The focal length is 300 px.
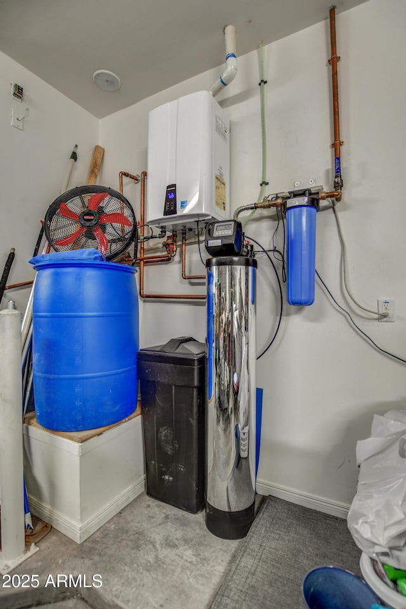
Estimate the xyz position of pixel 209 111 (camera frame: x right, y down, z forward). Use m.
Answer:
(0.03, -1.00, 1.54)

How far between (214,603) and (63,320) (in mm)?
1188

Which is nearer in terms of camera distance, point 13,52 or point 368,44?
point 368,44

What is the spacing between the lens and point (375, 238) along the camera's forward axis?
1.37m

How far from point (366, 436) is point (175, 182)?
1.57 metres

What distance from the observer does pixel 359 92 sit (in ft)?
4.63

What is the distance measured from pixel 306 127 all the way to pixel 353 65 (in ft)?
1.04

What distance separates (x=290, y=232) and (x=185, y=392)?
911mm

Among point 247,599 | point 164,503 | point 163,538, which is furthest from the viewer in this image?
point 164,503

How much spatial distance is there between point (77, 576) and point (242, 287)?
49.9 inches

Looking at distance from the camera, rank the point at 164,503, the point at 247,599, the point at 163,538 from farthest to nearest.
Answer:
the point at 164,503 → the point at 163,538 → the point at 247,599

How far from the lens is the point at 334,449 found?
1440 millimetres

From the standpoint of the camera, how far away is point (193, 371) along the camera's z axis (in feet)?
4.67

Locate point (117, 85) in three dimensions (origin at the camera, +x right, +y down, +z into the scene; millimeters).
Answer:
(-572, -1466, 1983)

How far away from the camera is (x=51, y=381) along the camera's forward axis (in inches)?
52.8

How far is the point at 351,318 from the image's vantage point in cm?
142

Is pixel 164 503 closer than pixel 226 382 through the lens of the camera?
No

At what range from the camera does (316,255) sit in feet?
4.92

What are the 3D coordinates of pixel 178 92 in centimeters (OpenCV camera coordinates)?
(-16, -141, 197)

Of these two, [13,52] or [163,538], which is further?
[13,52]

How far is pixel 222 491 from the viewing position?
4.22 feet

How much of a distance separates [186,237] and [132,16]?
1.14 m

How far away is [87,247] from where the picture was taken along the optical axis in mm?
1779
